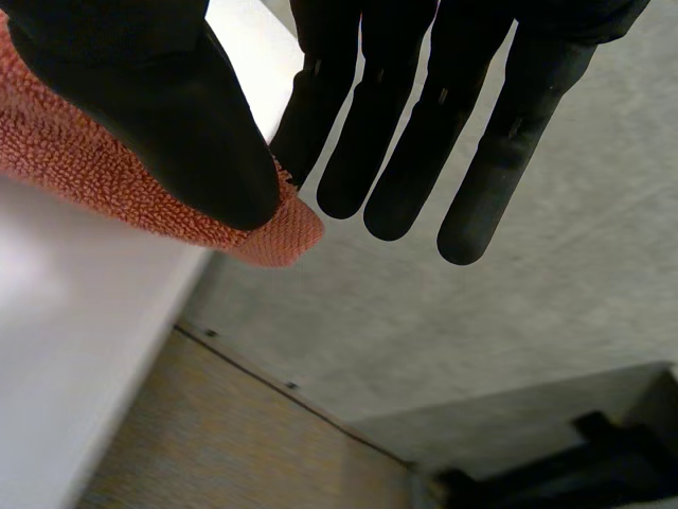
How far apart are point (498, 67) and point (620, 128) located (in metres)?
0.218

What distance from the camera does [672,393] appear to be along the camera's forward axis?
0.958 metres

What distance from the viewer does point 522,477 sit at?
119.5 centimetres

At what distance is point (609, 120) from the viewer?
2.048 ft

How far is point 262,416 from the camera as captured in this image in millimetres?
982

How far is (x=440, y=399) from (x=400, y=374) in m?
0.140

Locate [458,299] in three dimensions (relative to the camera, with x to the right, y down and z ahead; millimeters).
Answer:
(255, 101, 866)

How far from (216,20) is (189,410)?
29.15 inches

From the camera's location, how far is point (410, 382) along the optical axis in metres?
1.045

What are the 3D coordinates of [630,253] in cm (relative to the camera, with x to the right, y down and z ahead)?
(54.3, 0.5, 75.9)

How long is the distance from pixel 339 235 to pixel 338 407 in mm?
572

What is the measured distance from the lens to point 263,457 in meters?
0.941

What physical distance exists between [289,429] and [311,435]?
78 mm

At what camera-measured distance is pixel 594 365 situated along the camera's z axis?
3.096 feet

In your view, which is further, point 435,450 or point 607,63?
point 435,450

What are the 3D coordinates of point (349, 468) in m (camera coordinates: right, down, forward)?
(0.037, 0.584, 1.117)

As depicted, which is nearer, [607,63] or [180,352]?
[607,63]

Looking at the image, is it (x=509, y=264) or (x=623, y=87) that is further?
(x=509, y=264)

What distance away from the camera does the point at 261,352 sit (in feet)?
3.380

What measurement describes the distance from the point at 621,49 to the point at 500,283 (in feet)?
1.430

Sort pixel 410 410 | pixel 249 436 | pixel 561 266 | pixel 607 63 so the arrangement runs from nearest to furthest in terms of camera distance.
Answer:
1. pixel 607 63
2. pixel 561 266
3. pixel 249 436
4. pixel 410 410

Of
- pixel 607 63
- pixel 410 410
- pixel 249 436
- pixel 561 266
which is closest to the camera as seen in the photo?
pixel 607 63

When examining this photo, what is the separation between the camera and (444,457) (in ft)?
4.089
